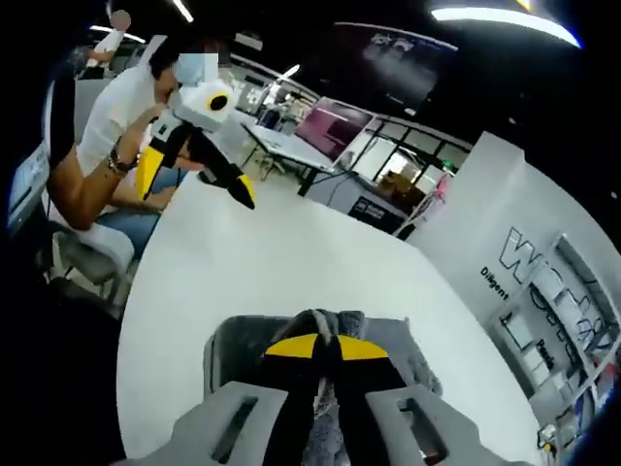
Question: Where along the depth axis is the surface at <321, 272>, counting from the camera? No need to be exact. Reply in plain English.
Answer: 15 inches or so.

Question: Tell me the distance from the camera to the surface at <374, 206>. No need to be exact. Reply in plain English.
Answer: Estimated at 98 inches.

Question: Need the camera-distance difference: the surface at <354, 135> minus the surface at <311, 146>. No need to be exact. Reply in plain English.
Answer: My estimate is -4 inches.

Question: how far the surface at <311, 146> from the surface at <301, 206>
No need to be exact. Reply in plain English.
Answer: ~11 inches

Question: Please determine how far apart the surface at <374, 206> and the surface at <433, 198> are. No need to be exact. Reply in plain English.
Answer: 35 inches or so.

